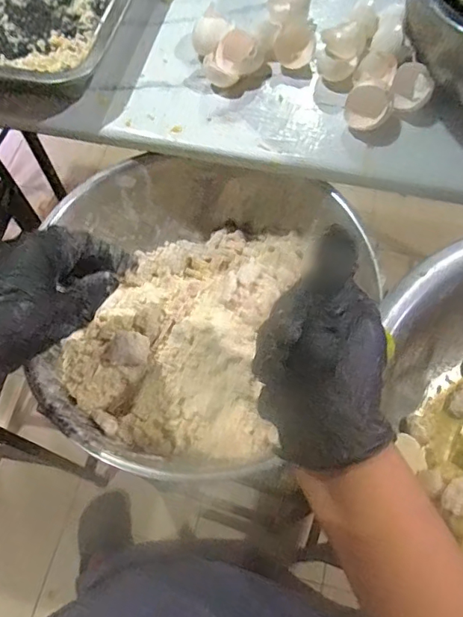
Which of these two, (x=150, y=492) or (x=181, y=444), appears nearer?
(x=181, y=444)

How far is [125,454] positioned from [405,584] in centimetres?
21.7

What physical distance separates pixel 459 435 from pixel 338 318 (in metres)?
0.287

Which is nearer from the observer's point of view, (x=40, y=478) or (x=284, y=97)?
(x=284, y=97)

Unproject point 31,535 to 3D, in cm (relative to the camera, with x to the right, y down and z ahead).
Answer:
(-47.0, 53.3, 115.4)

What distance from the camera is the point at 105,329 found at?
0.439m

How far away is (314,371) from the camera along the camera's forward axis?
0.871 ft

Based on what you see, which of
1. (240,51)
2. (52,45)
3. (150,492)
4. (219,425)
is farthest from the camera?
(150,492)

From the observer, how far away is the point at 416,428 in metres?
0.458

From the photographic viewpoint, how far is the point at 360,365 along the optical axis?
26.4 centimetres

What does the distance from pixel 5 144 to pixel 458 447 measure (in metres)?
1.582

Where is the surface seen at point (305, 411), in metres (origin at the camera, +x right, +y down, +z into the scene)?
(0.040, 0.056, 0.266)

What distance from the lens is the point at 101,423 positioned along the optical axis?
406 mm

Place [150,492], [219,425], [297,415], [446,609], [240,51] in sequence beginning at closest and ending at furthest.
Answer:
[446,609] → [297,415] → [219,425] → [240,51] → [150,492]

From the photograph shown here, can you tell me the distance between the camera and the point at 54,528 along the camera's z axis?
1155 millimetres

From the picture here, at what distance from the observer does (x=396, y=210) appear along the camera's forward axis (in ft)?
2.466

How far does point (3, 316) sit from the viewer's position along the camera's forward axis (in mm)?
289

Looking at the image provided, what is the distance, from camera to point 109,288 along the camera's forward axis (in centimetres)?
36.1

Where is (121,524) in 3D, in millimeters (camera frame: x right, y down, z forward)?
(-258, 505, 1149)

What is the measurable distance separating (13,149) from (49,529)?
1.155m

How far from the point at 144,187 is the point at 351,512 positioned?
380 mm

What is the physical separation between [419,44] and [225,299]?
0.295 meters

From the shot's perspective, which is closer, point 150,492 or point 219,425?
point 219,425
